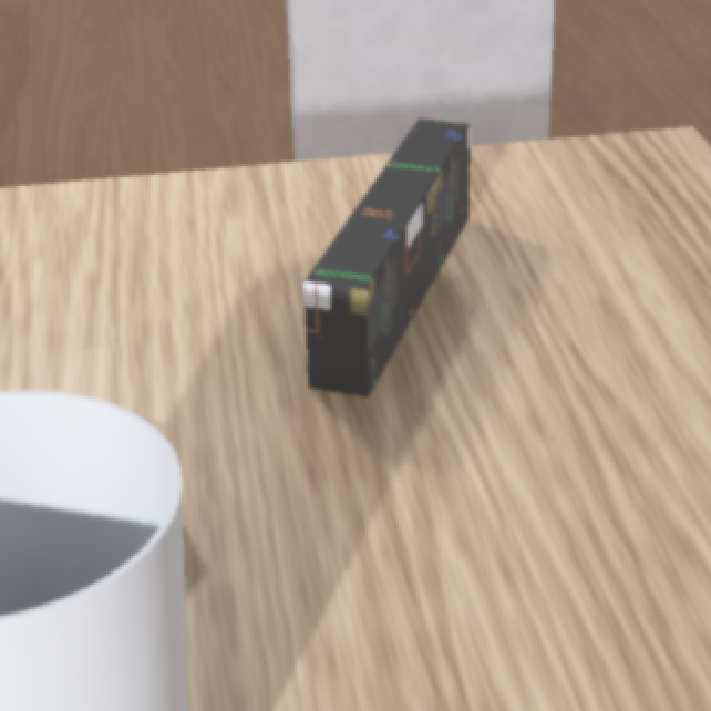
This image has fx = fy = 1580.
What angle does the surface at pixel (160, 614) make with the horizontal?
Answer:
Around 87°
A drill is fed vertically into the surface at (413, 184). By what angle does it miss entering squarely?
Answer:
Around 1°
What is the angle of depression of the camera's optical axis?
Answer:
Around 32°
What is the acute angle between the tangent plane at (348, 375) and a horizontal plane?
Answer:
Around 90°
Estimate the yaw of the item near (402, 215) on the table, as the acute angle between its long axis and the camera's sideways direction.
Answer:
Around 72°
